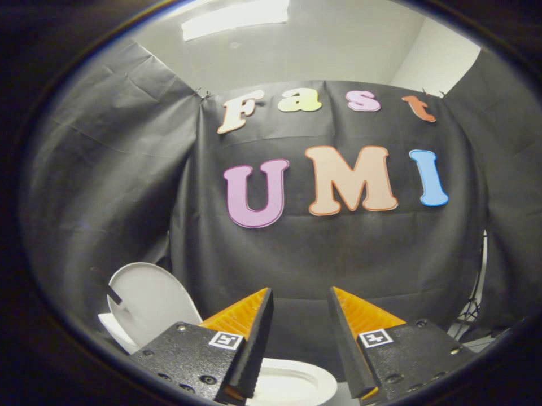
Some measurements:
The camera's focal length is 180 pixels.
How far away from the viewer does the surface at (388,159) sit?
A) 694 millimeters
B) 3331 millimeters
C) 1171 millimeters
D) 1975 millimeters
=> A) 694 millimeters
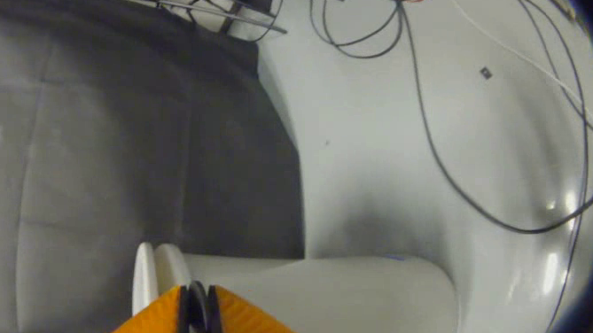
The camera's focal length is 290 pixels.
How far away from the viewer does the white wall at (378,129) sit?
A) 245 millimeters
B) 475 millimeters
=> B) 475 millimeters
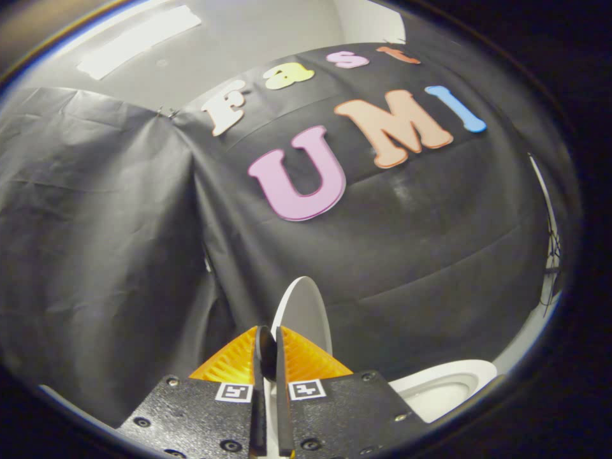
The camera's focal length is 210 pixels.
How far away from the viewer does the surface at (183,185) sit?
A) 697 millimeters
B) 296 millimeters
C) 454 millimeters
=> A) 697 millimeters
